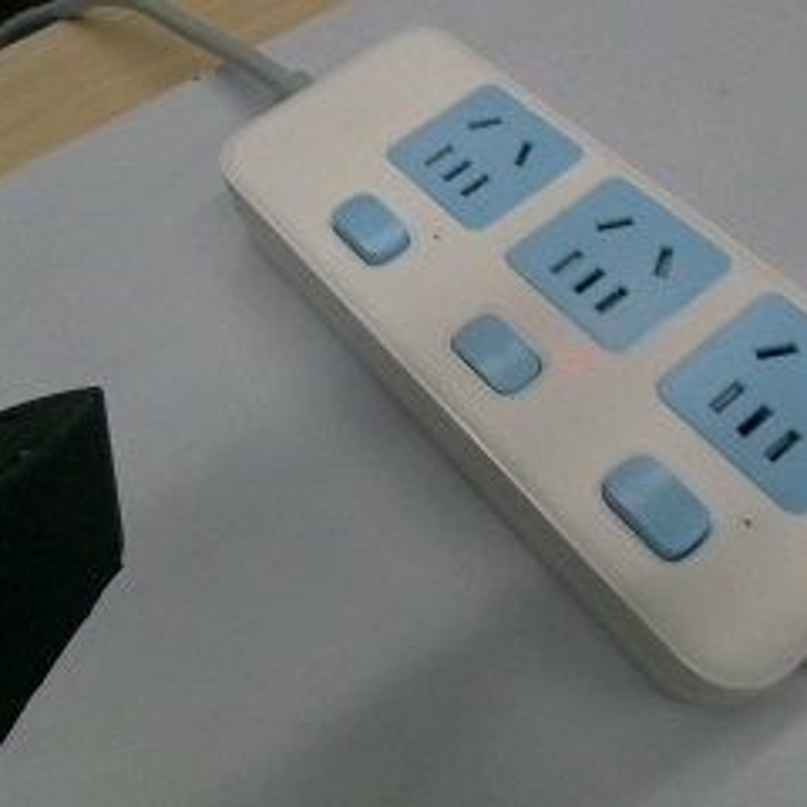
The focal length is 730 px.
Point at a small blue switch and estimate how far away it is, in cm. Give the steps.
Position in the image: (650, 495)
Opposite edges: (618, 467), (694, 543)
Apparent size = sqrt((694 - 618)^2 + (543 - 467)^2) = 107 px
Physical size ≈ 1.8 cm
Depth = focal length * physical size / apparent size = 730 * 1.8 / 107 = 12.3 cm
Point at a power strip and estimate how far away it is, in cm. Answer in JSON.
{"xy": [627, 374], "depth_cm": 13.8}
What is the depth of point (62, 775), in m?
0.15
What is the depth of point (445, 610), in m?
0.15
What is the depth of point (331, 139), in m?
0.18
